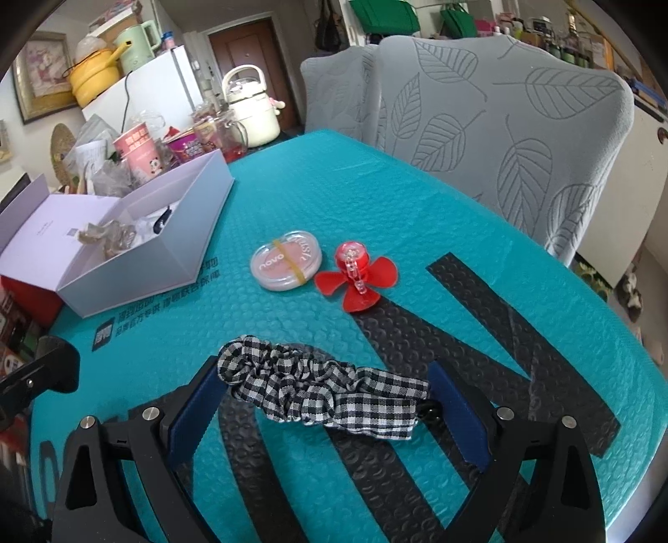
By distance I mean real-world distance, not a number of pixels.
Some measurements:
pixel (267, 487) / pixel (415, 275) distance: 16 cm
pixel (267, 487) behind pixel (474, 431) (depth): 3 cm
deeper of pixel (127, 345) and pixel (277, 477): pixel (127, 345)
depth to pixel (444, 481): 8 cm
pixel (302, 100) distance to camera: 298 cm
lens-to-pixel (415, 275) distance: 17 cm
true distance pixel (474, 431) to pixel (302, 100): 400 cm
